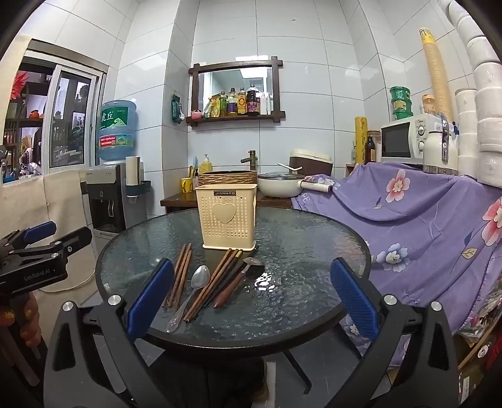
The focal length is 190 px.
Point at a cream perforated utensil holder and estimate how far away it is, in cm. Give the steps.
Position in the image: (227, 207)
Edge pixels: (200, 217), (255, 217)
Apparent size = 255 - 200 = 55 px
True size ≈ 13.5 cm
Depth = focal length * true size / apparent size = 190 * 13.5 / 55 = 46.6 cm
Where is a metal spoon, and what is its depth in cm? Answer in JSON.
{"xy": [201, 276], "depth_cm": 32.2}
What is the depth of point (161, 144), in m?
1.107
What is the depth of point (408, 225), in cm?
54.5
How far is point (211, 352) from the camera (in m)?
0.183
